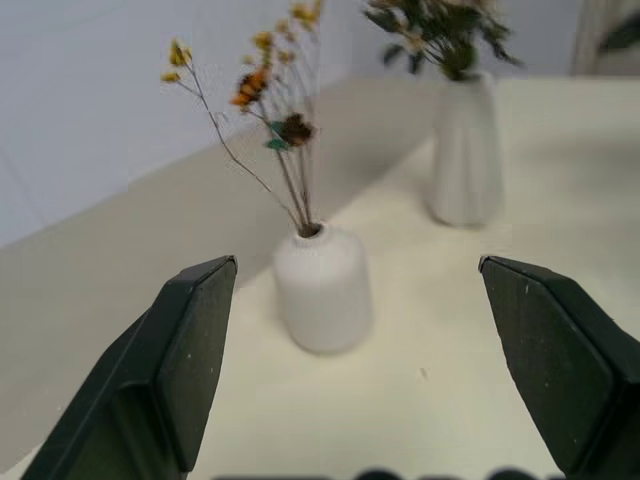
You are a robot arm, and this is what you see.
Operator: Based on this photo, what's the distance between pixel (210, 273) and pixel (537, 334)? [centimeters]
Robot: approx 6.9 cm
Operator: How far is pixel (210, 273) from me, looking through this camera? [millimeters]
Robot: Pixel (210, 273) sits about 86 mm away.
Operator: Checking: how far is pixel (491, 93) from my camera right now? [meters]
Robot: The camera is 0.344 m from pixel (491, 93).
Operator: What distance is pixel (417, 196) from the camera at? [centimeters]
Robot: About 47.4 cm from the camera.
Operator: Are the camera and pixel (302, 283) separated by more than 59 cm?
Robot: No
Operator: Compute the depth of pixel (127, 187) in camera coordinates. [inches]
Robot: Depth: 25.7 in.
